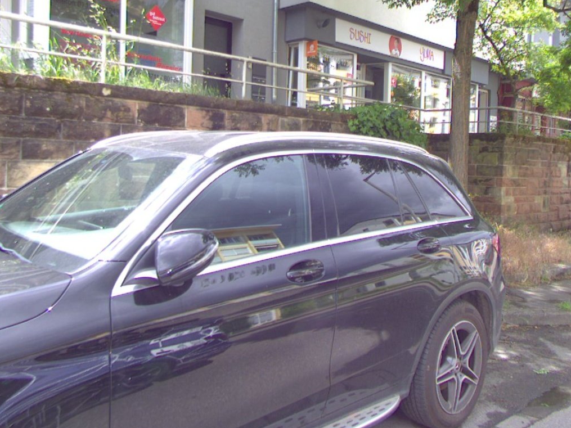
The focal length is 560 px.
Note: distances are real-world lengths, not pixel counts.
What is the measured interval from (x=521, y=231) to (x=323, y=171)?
690 centimetres

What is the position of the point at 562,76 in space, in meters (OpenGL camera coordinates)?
(5.37, 2.60, -11.06)

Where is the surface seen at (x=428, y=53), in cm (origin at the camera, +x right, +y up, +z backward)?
(380, 417, -1499)

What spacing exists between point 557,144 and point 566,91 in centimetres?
104

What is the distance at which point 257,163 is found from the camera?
2688 millimetres

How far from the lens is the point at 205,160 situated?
2.29 metres

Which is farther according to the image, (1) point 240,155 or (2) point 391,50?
(2) point 391,50

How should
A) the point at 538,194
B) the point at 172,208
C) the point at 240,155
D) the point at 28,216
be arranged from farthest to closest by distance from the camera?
the point at 538,194 → the point at 172,208 → the point at 28,216 → the point at 240,155

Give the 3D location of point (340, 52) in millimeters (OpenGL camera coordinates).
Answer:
(1325, 3793, -13466)

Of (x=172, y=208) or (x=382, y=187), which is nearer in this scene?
(x=382, y=187)

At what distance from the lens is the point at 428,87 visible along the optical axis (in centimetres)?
1651

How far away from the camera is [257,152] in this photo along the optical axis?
2.50m

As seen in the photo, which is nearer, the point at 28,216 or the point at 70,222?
the point at 28,216

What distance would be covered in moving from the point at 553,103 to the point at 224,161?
1076 cm

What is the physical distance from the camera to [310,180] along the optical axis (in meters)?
2.67

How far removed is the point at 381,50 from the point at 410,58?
1.34 metres

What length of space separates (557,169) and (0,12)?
10257mm

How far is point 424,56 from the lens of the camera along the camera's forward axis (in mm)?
14899

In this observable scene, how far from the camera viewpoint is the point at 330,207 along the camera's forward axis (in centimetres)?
275

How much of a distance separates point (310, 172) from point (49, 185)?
1.53 metres

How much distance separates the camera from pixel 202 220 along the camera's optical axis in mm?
3473

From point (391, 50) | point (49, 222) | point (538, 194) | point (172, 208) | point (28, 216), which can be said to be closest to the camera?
point (28, 216)

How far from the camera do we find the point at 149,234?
366 centimetres
